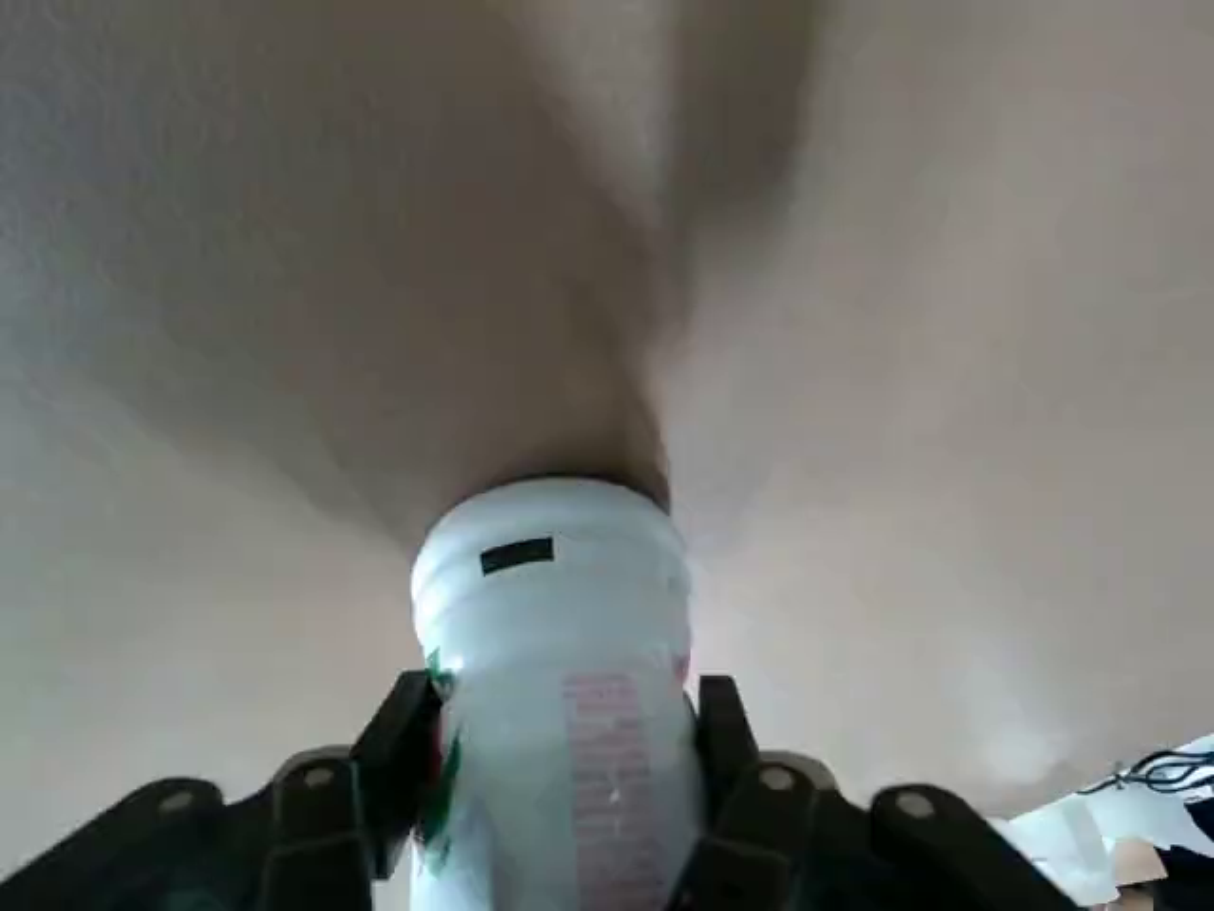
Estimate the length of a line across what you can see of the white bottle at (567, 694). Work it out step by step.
Actual size ≈ 4.3 cm
Edge pixels: (448, 694), (683, 694)
Apparent size = 683 − 448 = 235 px
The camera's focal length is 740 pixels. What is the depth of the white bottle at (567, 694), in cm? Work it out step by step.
Distance = focal length × actual size / apparent size = 740 × 4.3 / 235 = 13.5 cm
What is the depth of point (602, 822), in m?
0.11
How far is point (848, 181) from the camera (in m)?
0.10
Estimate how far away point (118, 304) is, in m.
0.10
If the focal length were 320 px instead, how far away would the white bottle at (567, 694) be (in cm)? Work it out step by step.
Distance = focal length × actual size / apparent size = 320 × 4.3 / 235 = 5.9 cm
